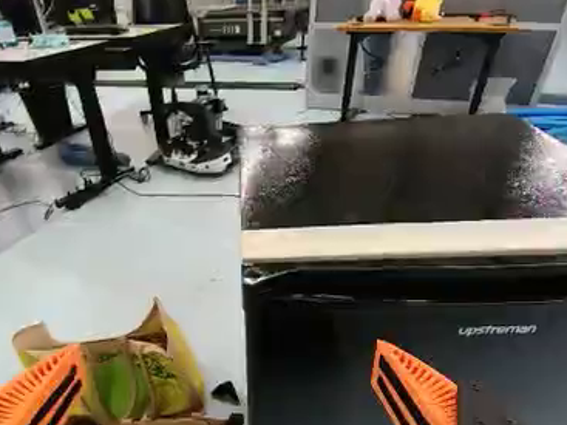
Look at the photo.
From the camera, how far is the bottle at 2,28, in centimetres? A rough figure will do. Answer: I'd say 183 centimetres.
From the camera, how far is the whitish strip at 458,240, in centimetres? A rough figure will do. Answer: I'd say 37 centimetres.
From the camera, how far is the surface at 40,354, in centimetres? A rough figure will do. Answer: I'd say 78 centimetres.
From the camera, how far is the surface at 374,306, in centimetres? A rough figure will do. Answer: I'd say 33 centimetres.
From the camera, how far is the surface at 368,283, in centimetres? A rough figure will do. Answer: I'd say 33 centimetres.
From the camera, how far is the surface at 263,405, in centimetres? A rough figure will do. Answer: I'd say 39 centimetres.
